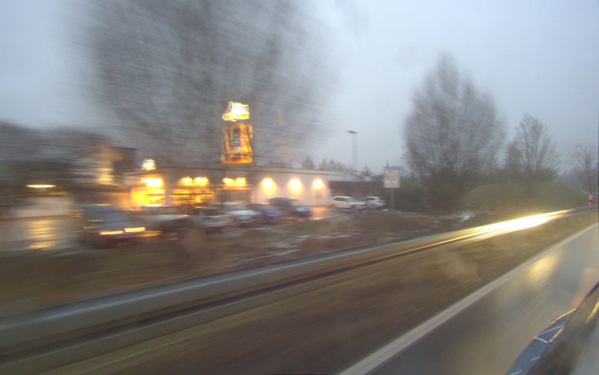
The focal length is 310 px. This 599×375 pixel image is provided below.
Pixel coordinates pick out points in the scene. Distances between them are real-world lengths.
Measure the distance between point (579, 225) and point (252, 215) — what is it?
51.8 feet

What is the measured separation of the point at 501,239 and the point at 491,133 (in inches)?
182

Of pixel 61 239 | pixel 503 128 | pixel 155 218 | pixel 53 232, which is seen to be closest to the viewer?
pixel 155 218

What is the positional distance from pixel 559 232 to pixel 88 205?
731 inches

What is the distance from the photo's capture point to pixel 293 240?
59.1 feet

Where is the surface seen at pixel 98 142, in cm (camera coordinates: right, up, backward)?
(-328, 66, -516)

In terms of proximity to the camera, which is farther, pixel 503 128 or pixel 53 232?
pixel 53 232

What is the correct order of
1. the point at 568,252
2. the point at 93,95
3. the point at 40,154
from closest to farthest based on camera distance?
the point at 93,95
the point at 568,252
the point at 40,154

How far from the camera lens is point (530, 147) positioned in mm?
21009

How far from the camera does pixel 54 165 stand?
1097 cm

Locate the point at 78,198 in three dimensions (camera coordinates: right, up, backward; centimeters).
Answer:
(-799, -52, -1139)

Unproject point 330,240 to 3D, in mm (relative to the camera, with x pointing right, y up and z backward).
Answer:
(1781, -2756, -15729)

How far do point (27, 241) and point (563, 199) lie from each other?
60.1 m

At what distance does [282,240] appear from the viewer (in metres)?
18.0

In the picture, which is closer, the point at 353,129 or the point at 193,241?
the point at 193,241

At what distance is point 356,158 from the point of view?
3036 centimetres

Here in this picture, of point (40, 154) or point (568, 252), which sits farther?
point (40, 154)

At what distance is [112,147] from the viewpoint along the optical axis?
16.7 ft

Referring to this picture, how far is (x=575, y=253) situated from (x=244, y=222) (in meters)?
17.1

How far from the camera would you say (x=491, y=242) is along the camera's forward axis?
8610 mm

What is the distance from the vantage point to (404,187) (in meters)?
39.6

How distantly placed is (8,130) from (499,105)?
17831mm

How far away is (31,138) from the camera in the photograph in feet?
33.7
